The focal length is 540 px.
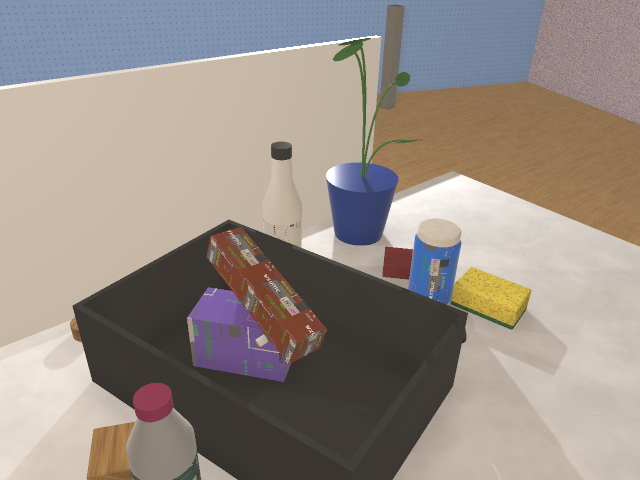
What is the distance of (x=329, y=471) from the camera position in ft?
1.539

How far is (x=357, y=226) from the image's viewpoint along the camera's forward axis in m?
0.963

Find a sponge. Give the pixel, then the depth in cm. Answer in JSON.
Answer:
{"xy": [491, 297], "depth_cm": 79.8}

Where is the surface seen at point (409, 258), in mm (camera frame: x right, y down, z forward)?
(151, 31, 909)

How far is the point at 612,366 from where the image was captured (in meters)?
0.732

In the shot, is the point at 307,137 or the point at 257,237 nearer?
the point at 257,237

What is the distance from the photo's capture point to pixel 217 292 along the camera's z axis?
718 mm

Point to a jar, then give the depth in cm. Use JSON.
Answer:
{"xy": [435, 259], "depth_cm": 78.5}

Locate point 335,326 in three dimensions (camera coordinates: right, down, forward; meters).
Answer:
(0.022, 0.123, 0.768)

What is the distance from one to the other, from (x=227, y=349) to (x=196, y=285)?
0.468 ft

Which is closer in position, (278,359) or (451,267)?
(278,359)

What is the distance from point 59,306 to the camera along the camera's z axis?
1.085 meters

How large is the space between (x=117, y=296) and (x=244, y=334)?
6.44 inches

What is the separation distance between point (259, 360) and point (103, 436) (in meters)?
0.199

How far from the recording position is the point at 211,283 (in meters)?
0.819

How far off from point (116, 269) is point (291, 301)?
637 mm

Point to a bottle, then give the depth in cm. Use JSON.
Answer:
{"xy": [161, 438], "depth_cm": 44.4}

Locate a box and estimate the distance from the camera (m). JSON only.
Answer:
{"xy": [266, 294], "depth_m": 0.627}

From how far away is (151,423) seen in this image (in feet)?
1.442

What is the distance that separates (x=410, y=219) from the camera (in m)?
1.083
